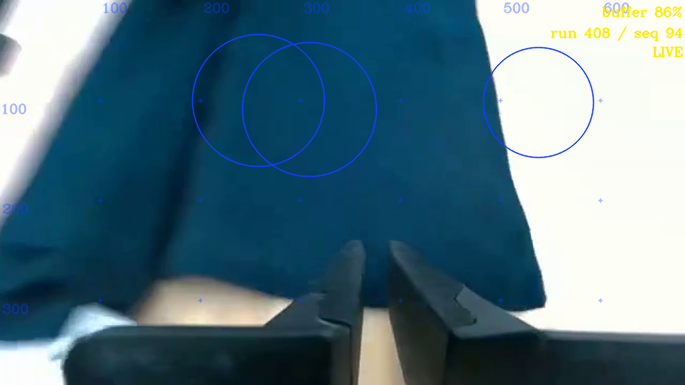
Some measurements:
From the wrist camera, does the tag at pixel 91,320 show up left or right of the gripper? left
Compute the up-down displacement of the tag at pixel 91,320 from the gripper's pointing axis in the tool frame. down by 34 mm
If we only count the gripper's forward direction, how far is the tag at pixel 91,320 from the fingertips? 7 mm
